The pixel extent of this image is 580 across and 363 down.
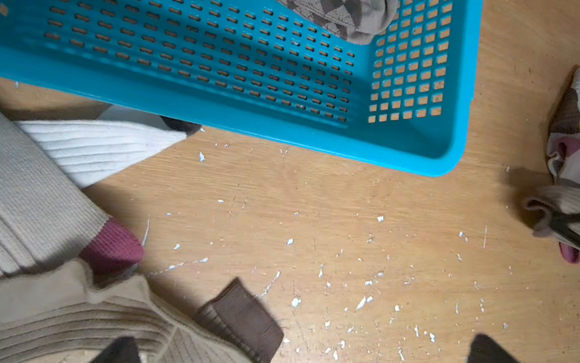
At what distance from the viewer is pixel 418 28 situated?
1.010 feet

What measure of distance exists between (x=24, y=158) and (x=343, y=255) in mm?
274

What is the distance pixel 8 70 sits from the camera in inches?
5.97

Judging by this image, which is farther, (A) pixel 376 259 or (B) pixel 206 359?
(A) pixel 376 259

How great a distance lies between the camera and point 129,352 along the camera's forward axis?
94 mm

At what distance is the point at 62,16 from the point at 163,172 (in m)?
0.127

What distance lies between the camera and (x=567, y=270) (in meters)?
0.512

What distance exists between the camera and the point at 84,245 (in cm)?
23.6

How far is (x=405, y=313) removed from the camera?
38.4cm

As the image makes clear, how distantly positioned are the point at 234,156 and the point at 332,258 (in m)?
0.136

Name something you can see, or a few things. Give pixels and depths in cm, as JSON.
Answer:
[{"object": "brown cuff", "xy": [245, 324], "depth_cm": 30.6}, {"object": "white sock", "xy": [90, 145], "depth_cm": 24.2}]

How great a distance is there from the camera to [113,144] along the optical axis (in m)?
0.247

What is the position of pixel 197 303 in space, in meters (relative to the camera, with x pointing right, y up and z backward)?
(-0.077, -0.094, -0.292)

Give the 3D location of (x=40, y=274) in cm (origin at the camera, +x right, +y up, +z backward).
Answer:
(-15.9, -5.5, -22.0)

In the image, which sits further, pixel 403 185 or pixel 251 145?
pixel 403 185

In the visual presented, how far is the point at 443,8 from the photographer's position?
0.925ft

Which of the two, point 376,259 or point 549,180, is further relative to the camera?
point 549,180

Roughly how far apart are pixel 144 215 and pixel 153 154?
1.79 inches
